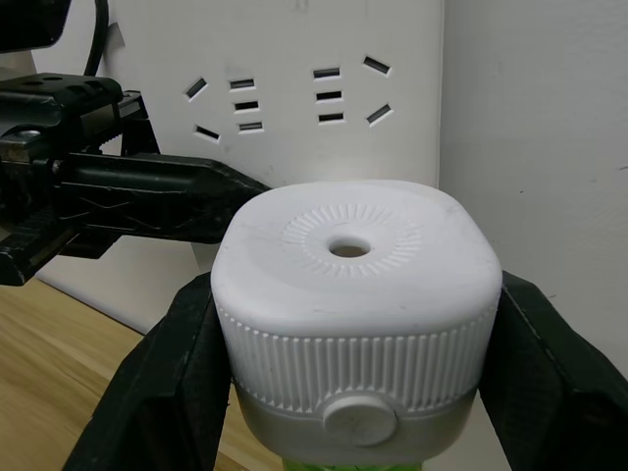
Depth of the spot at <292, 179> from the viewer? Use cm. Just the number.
11.9
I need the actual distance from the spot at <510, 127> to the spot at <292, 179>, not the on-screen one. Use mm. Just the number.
93
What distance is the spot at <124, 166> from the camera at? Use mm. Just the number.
110
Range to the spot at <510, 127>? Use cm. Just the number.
14.9
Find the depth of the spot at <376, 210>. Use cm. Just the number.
9.2
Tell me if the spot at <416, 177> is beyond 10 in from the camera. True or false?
False.
